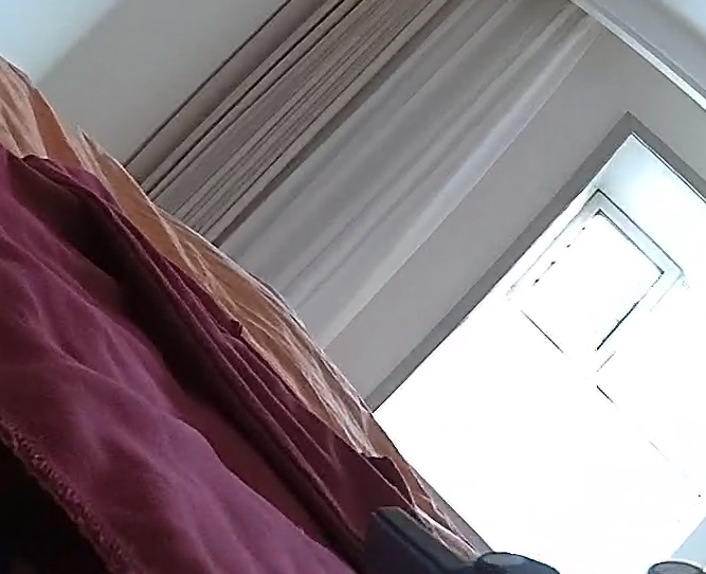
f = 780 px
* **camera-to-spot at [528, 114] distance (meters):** 3.14
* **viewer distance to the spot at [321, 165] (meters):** 3.11
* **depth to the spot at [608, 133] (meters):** 3.13
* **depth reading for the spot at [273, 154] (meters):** 3.13
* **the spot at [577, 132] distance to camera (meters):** 3.14
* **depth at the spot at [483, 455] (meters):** 3.37
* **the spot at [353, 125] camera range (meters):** 3.14
